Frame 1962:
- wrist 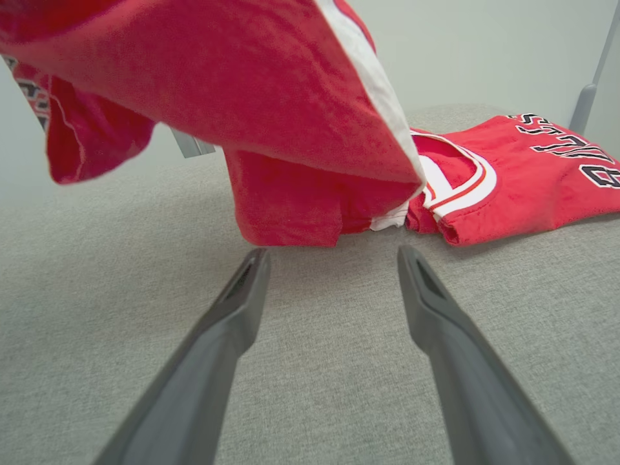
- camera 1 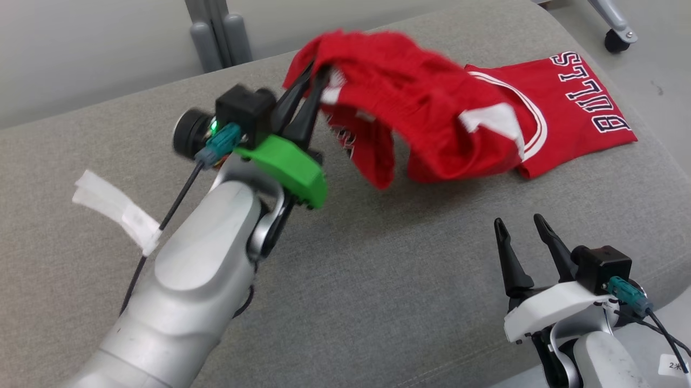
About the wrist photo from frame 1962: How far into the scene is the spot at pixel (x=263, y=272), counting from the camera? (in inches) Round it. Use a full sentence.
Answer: Along the camera's viewing axis, the spot at pixel (x=263, y=272) is 4 inches out.
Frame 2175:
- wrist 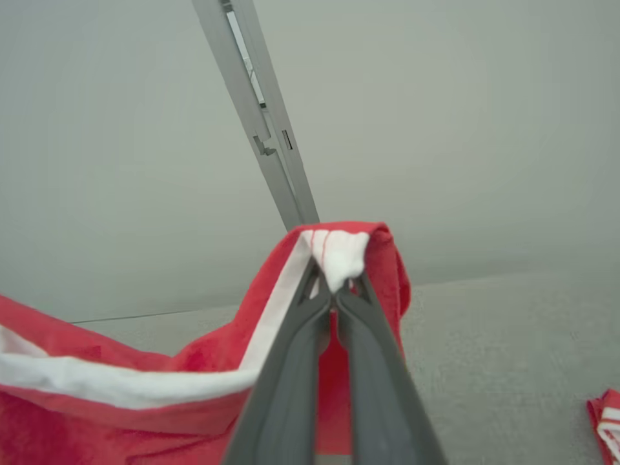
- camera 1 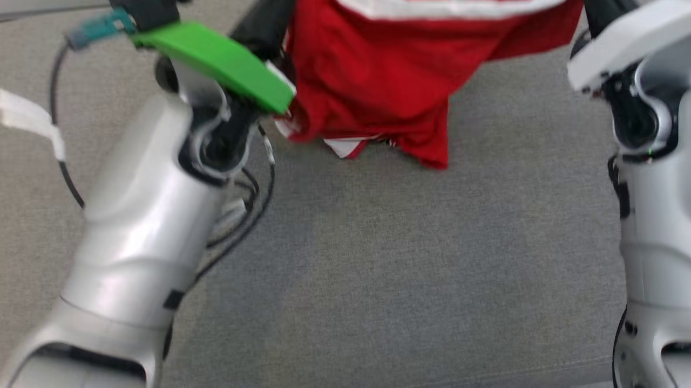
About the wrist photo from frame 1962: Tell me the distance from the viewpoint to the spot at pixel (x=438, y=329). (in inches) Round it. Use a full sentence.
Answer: Along the camera's viewing axis, the spot at pixel (x=438, y=329) is 3 inches out.
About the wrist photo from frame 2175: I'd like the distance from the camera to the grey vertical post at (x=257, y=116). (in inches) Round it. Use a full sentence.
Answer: The picture puts the grey vertical post at (x=257, y=116) at a depth of 21 inches.
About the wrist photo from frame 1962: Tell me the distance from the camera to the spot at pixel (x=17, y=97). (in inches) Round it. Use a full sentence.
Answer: The z-distance from the camera to the spot at pixel (x=17, y=97) is 25 inches.
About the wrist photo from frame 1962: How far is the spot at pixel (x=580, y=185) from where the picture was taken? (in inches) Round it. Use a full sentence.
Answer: Relative to the camera, the spot at pixel (x=580, y=185) sits at a depth of 9 inches.
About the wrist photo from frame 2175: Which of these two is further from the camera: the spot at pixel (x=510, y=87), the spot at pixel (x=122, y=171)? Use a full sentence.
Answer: Of the pair the spot at pixel (x=510, y=87) and the spot at pixel (x=122, y=171), the one farther out is the spot at pixel (x=122, y=171).
